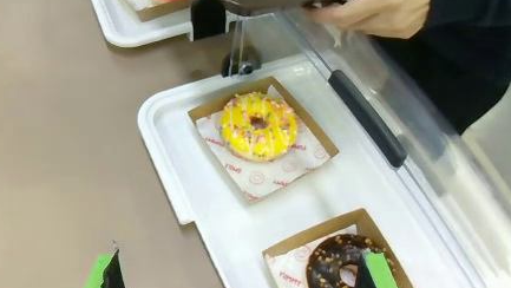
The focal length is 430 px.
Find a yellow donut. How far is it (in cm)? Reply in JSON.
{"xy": [257, 123], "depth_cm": 51.1}
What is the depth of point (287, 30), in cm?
65.2
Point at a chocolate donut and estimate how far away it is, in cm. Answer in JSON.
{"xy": [339, 253], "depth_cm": 42.1}
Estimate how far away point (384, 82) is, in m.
0.582
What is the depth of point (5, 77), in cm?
57.8
